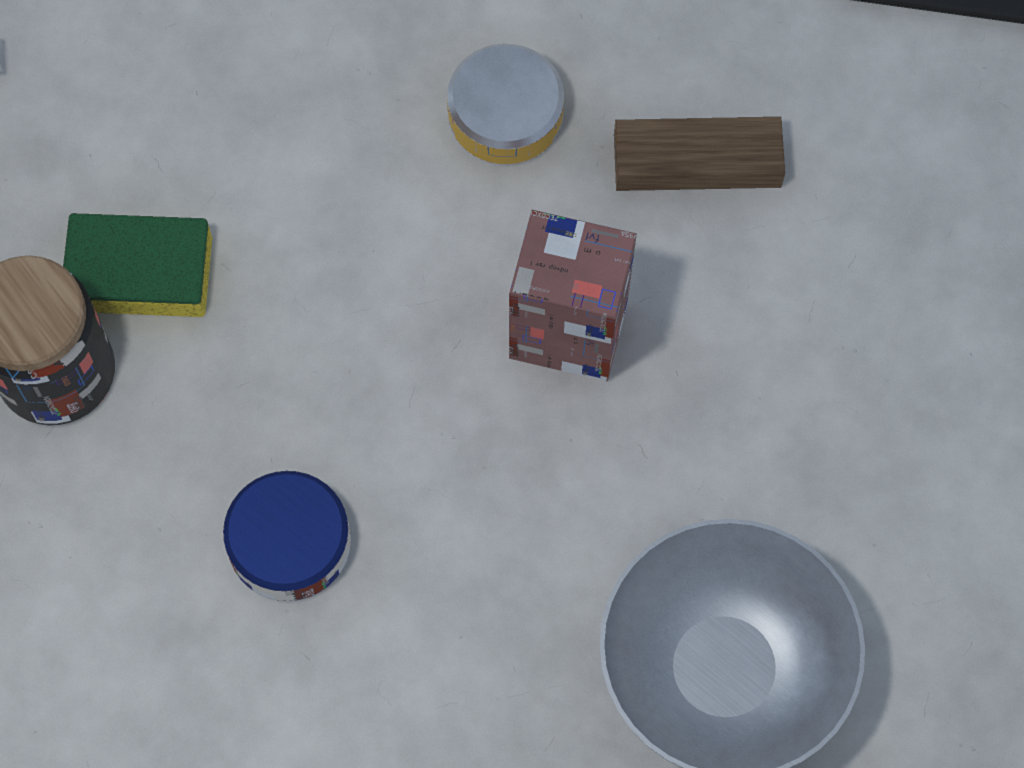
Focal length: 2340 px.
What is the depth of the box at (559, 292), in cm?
157.3
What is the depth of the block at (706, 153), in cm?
168.5
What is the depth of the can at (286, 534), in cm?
159.6
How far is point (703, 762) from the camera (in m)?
1.53
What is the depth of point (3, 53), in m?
1.74
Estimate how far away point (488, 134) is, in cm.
168.4
